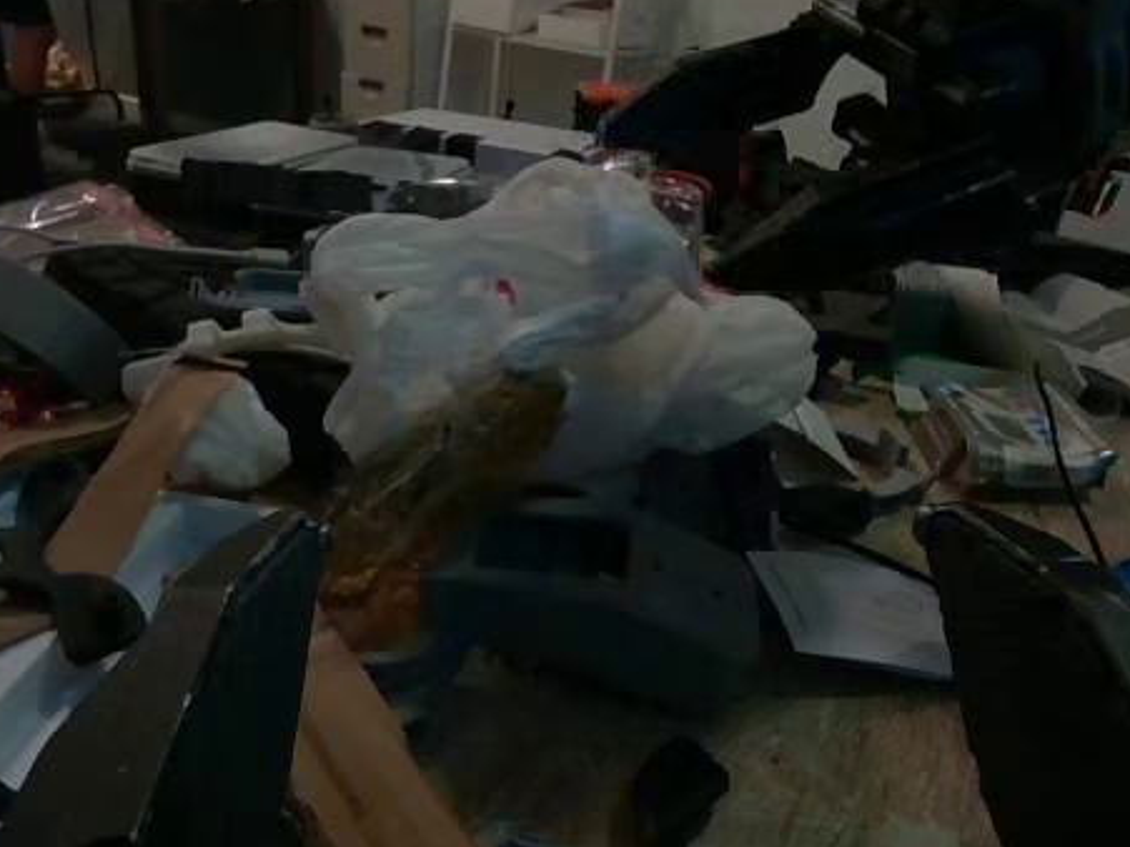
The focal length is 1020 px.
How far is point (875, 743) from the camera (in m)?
0.298
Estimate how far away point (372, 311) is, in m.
0.302
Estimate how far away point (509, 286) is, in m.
0.304
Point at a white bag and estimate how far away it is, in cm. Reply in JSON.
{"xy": [565, 274], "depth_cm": 29.9}
